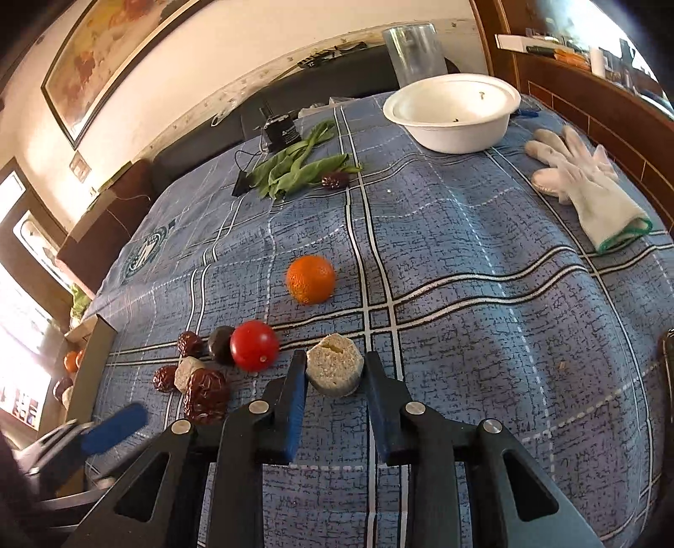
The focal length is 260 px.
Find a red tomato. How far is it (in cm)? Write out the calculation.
Pixel: (253, 343)
Edges: (244, 323), (263, 369)
Size in the image = sqrt((263 - 244)**2 + (369 - 323)**2) = 50 px
Actual size ~ 2.9 cm
Distance from the camera = focal length * actual size / size in the image = 260 * 2.9 / 50 = 15.1 cm
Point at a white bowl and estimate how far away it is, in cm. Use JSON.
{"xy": [450, 113], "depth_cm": 23.1}
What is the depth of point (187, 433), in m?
0.06
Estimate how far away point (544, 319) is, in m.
0.10
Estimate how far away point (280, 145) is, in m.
0.37
